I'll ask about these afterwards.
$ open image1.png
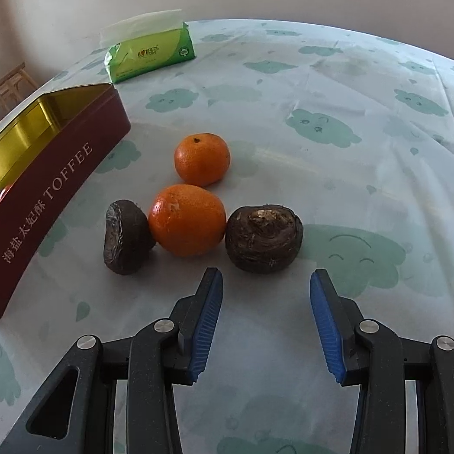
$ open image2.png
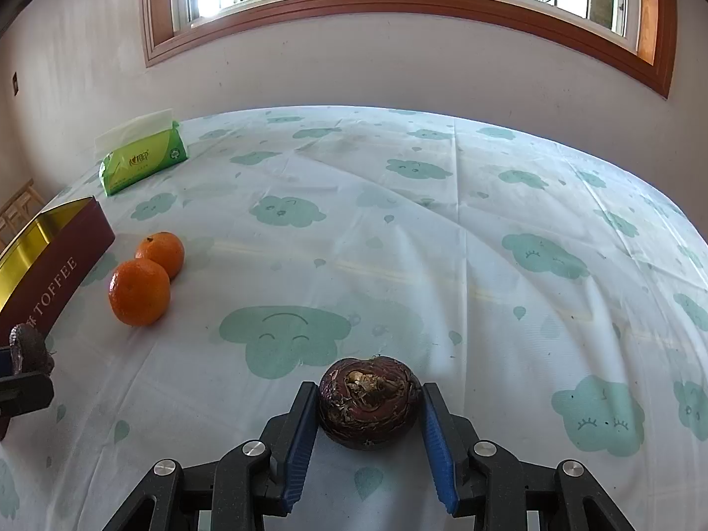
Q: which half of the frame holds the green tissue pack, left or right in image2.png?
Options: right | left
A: left
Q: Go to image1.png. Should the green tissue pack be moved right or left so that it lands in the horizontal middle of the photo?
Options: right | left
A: right
